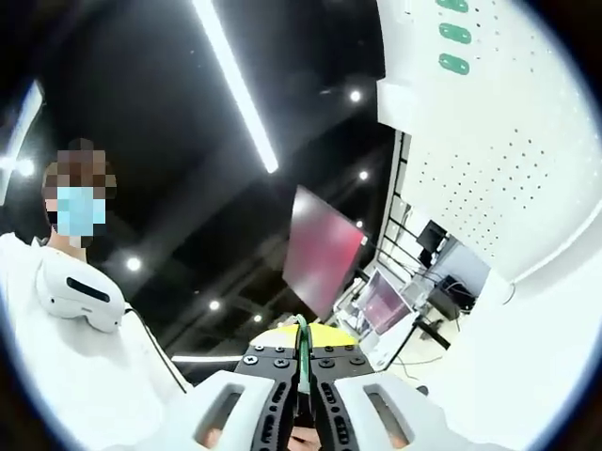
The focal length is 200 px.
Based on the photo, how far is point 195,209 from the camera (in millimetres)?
2033

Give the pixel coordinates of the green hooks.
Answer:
(454, 33)

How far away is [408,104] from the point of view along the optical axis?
1965mm

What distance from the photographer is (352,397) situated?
0.045m

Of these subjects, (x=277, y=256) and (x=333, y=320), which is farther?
(x=333, y=320)

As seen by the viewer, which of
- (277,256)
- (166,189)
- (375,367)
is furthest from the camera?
(277,256)

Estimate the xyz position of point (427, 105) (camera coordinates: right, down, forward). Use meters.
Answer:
(0.196, -0.201, 0.223)

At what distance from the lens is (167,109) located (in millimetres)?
1255

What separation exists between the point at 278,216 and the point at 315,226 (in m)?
2.172

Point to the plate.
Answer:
(489,141)

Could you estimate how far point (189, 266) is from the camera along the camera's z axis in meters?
2.368

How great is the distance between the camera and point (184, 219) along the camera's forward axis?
200.5 cm

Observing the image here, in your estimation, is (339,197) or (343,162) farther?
(339,197)

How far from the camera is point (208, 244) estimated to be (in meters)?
2.399

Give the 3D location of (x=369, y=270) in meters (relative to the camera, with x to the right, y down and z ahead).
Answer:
(2.304, 1.350, 6.702)

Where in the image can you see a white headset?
(80,291)

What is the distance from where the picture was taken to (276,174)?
8.069ft

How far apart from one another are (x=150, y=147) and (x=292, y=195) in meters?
1.990

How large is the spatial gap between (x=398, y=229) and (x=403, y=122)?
3.570 metres

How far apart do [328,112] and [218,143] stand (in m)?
1.512
